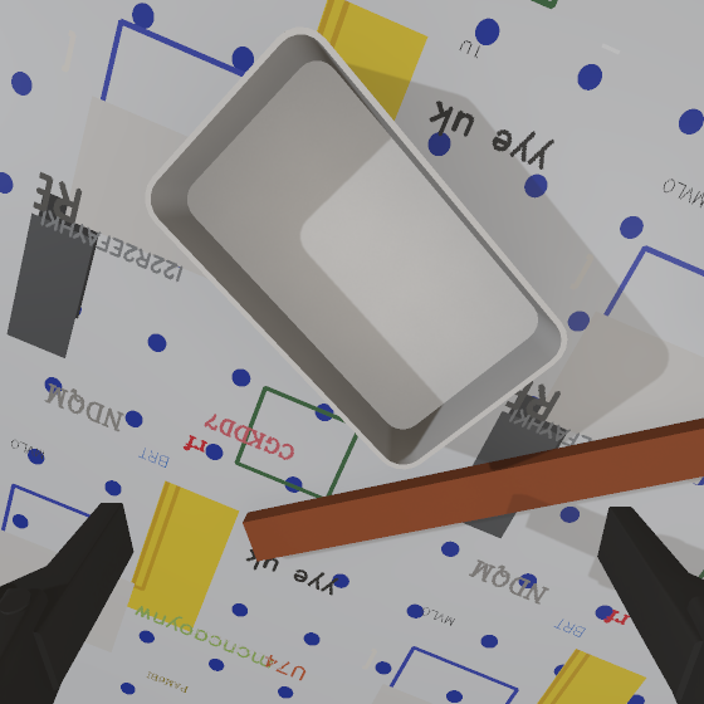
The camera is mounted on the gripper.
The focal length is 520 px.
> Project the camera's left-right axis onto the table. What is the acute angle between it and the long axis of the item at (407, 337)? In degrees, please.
48
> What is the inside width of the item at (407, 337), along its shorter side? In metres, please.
0.06
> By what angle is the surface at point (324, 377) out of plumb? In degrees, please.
0
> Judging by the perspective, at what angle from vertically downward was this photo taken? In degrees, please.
17
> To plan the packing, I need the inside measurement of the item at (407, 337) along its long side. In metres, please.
0.11
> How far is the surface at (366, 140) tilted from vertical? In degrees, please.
90
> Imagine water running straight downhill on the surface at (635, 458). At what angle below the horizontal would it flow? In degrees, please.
0
